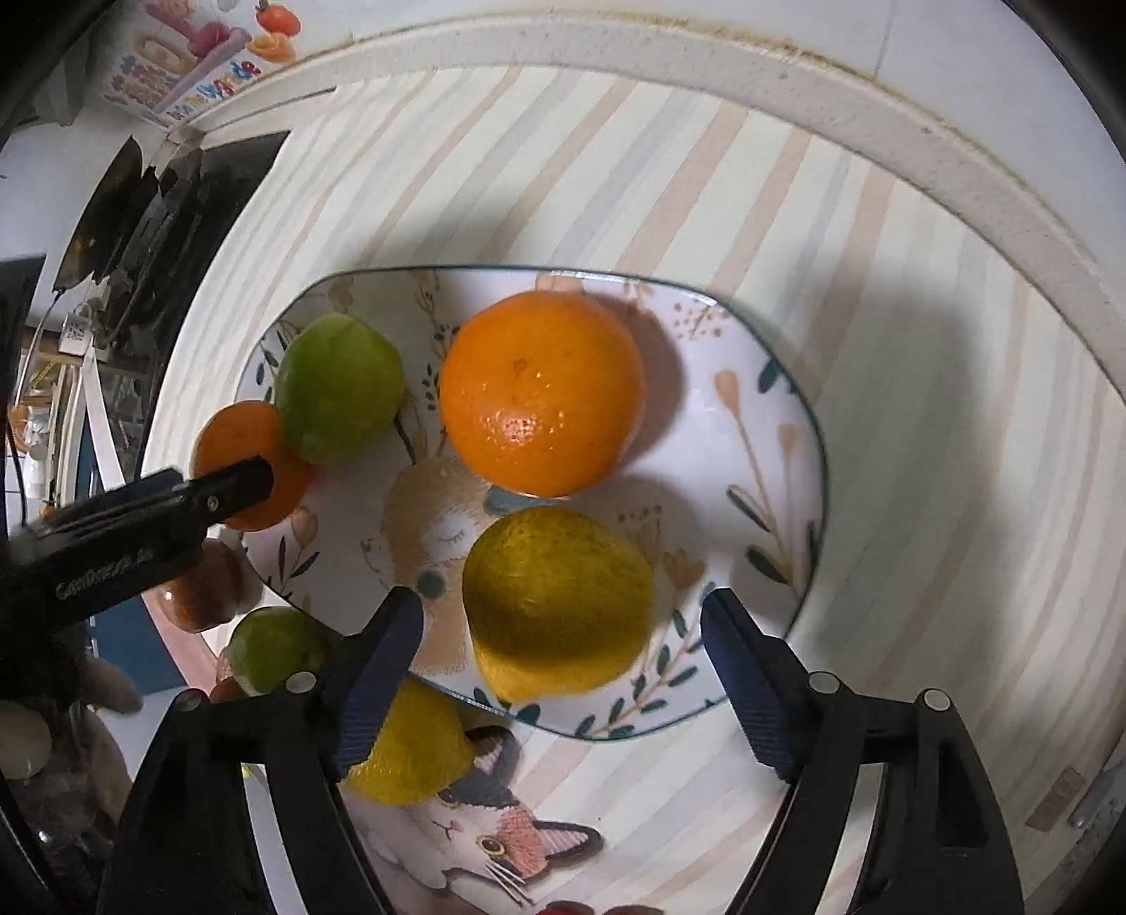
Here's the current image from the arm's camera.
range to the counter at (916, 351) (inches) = 5
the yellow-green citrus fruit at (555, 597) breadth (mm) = 54
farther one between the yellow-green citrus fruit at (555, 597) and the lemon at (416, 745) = lemon
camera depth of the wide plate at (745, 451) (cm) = 14
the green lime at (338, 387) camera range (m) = 0.14
